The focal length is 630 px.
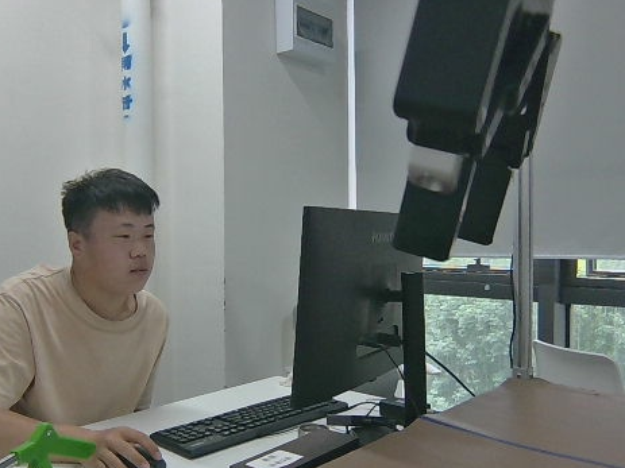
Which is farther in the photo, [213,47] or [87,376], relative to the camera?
[213,47]

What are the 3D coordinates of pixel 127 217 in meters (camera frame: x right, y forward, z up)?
(-0.371, 1.246, 0.032)

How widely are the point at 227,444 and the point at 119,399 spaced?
360 mm

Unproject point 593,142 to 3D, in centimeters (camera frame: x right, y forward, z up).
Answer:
(100.5, 229.6, 32.8)

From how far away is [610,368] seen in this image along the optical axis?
1.844m

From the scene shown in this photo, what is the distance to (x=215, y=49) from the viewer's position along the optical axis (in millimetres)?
2358

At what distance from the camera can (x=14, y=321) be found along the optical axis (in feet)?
4.073

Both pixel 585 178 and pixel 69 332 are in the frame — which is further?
pixel 585 178

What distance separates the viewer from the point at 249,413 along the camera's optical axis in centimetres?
132.6

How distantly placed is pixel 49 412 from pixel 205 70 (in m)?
1.493

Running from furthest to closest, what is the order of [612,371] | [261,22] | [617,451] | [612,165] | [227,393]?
1. [261,22]
2. [612,165]
3. [612,371]
4. [227,393]
5. [617,451]

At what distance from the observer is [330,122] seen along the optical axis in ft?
9.186

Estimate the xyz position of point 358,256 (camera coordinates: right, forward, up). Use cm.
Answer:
(7.9, 109.2, -4.0)

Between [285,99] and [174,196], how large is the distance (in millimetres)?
604

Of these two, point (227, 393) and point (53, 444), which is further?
point (227, 393)

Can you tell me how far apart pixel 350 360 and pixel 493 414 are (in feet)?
0.826

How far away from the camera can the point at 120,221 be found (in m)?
1.240

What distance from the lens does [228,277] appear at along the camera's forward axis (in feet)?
7.712

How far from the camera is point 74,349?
4.309 ft

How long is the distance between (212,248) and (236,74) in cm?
66.7

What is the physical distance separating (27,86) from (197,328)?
45.07 inches

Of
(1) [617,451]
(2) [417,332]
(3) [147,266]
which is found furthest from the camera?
(3) [147,266]

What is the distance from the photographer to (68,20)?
253.2 cm
